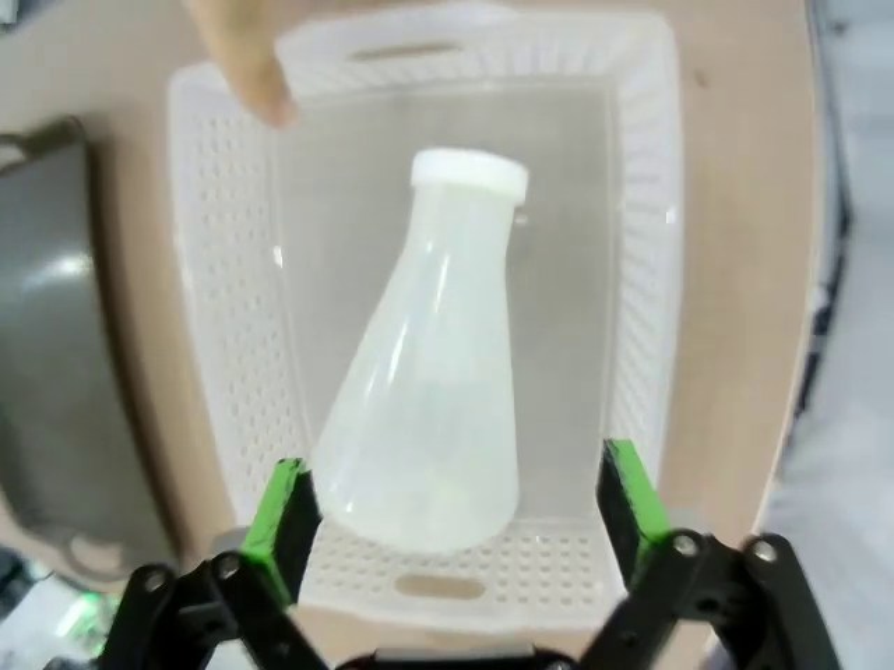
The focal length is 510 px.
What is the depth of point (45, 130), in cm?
24.7
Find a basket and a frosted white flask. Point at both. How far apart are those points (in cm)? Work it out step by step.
Basket: at (289, 217), depth ≈ 27.0 cm
Frosted white flask: at (414, 466), depth ≈ 20.7 cm
Gap in the image plane ≈ 14.4 cm
Depth gap = 27.0 − 20.7 = 6.3 cm
Distance = √(gap in the image plane² + depth gap²) = √(14.4² + 6.3²) = 15.7 cm
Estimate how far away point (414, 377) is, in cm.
20.6
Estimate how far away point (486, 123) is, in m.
0.241
